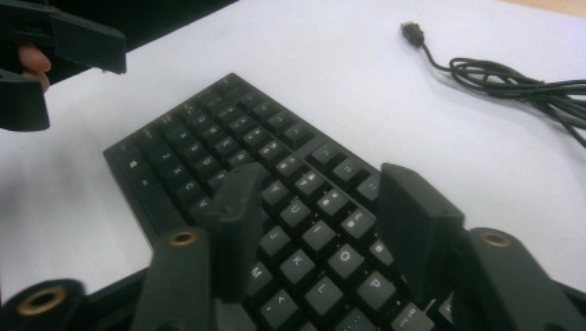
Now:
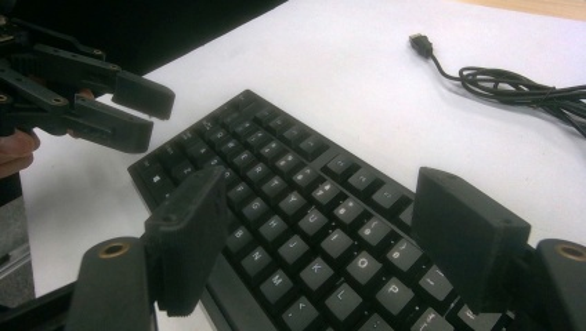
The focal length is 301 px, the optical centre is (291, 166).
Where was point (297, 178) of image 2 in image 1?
[281, 167]
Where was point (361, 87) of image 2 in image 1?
[350, 74]
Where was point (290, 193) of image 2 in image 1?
[273, 182]
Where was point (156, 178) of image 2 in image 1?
[133, 163]
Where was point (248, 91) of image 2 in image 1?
[232, 75]
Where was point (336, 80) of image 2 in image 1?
[325, 66]
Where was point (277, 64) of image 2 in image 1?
[264, 47]
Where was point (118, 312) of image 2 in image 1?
on the gripper
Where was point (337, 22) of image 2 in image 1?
[328, 6]
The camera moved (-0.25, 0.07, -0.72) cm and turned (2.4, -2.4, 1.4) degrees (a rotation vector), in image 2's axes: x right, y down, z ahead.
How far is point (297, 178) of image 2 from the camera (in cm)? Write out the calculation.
Match in image 1: (281, 167)
Lens distortion: small
Without the rotation = (281, 167) rotated by (-2.4, 2.4, -1.4) degrees = (294, 180)
Disparity in x = 294 − 297 = -3 px, too small to triangulate
Estimated depth ≈ 19.2 cm
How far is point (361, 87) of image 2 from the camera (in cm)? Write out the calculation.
Match in image 1: (350, 74)
Lens distortion: small
Without the rotation = (350, 74) rotated by (-2.4, 2.4, -1.4) degrees = (360, 85)
Disparity in y = 85 − 87 = -2 px, too small to triangulate
Estimated depth ≈ 28.1 cm
